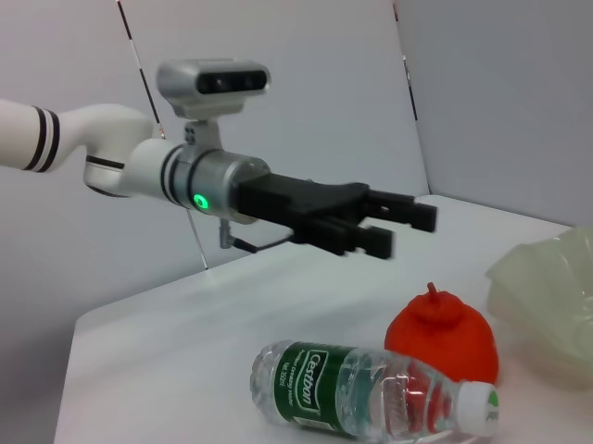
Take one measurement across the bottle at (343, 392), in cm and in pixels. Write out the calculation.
Actual size ≈ 18.1 cm
Opposite edges: (250, 382), (498, 409)
Size in pixels = √((498 - 250)² + (409 - 382)²) = 249 px
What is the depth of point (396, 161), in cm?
94.6
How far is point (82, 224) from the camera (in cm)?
81.1
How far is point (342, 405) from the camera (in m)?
0.377
